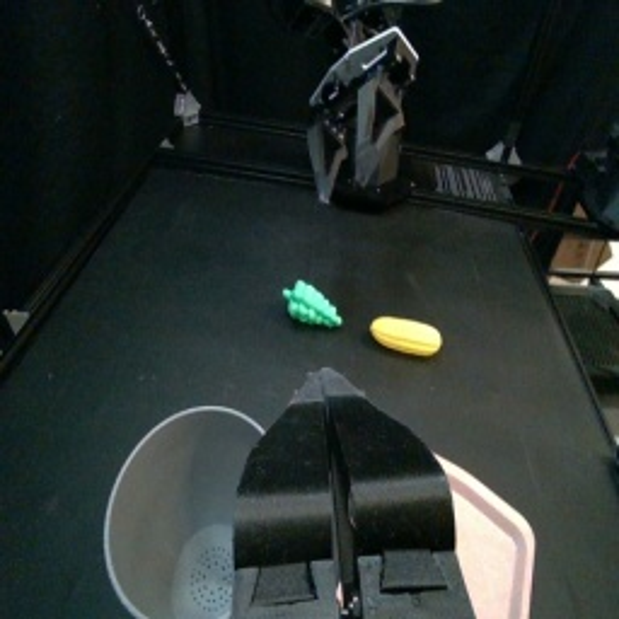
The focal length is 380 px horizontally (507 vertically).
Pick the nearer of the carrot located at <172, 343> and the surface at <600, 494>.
I don't see a carrot.
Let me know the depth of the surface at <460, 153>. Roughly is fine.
931 mm.
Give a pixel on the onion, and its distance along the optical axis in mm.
There isn't an onion in this view.
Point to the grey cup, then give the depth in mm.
<182, 508>, 337 mm
